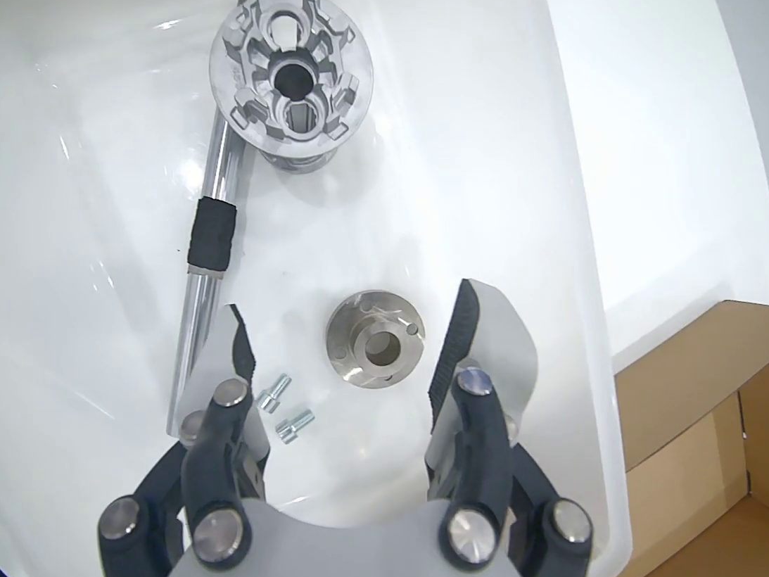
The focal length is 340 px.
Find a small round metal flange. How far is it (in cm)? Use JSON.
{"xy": [376, 350], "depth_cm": 19.3}
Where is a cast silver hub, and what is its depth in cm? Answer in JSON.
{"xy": [290, 93], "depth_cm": 12.6}
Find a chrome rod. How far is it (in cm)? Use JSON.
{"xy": [205, 267], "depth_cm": 16.6}
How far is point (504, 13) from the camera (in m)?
0.19
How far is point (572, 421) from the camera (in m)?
0.23
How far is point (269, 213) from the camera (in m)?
0.18
